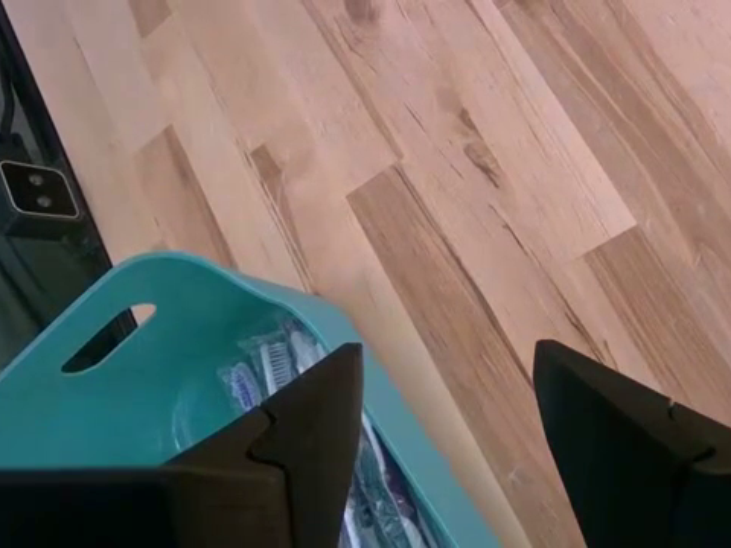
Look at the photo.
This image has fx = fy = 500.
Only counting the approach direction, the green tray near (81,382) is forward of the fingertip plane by 12.2 cm.
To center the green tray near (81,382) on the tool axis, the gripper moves 18.2 cm to the left and 8.7 cm down.
